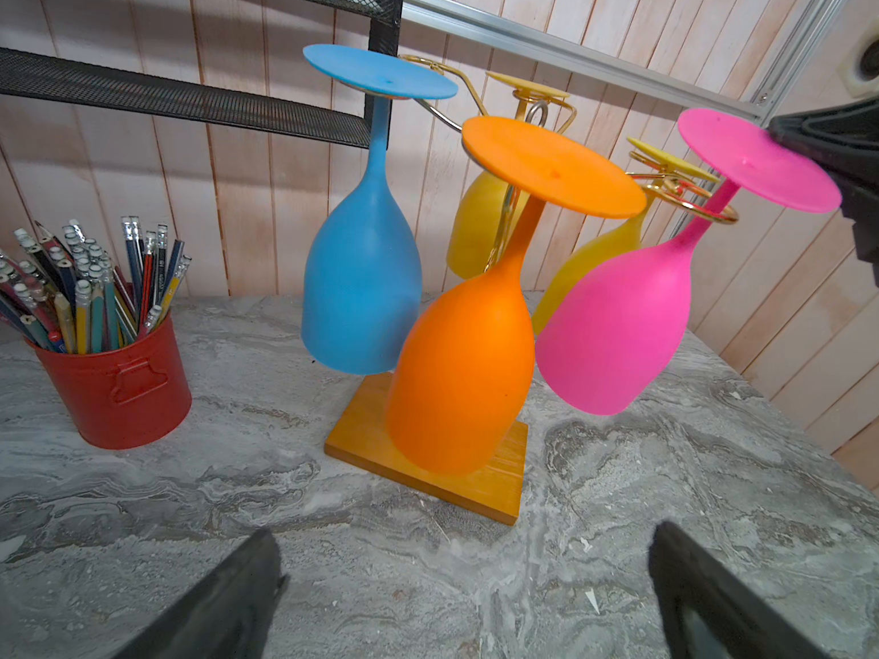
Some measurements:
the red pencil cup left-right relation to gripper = left
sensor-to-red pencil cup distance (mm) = 328
